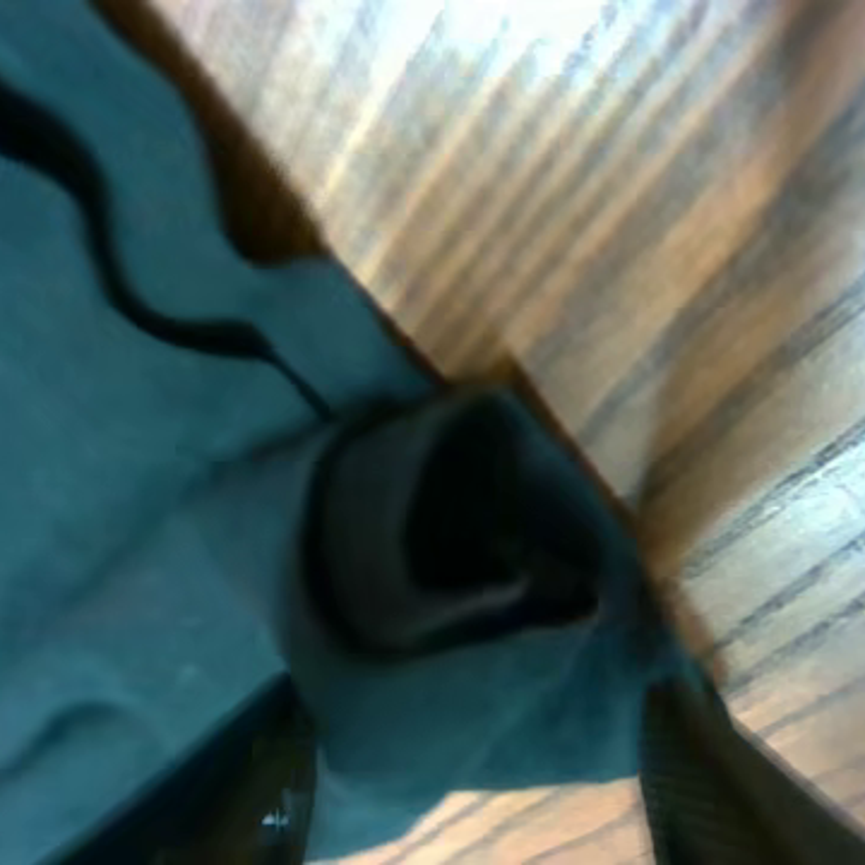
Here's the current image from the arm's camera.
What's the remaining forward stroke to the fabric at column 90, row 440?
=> around 24 millimeters
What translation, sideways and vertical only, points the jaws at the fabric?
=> 53 millimeters left, 25 millimeters up
